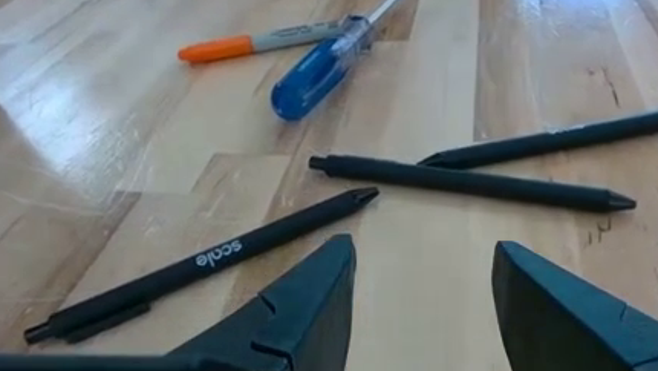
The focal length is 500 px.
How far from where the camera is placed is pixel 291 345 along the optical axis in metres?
0.062

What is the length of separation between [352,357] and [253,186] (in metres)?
0.107

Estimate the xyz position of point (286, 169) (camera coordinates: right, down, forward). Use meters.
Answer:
(-0.021, -0.008, 0.254)

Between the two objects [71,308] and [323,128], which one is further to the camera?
[323,128]

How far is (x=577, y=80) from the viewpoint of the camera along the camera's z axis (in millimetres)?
270

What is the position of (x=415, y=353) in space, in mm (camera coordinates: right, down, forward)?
(30, 58, 169)

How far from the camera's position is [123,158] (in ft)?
0.930

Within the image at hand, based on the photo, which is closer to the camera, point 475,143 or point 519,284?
point 519,284

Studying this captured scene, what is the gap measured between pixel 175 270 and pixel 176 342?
2.9cm

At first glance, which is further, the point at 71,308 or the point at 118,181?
the point at 118,181

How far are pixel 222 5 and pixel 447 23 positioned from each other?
0.645 ft

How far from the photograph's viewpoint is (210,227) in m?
0.232

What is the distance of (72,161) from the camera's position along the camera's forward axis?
0.947 feet

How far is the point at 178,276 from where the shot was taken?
8.05 inches

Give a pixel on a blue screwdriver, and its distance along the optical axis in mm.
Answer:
[322, 51], 296 mm

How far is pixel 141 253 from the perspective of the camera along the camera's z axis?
0.746 feet

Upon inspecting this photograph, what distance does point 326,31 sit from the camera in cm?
34.7

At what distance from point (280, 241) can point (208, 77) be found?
6.61 inches
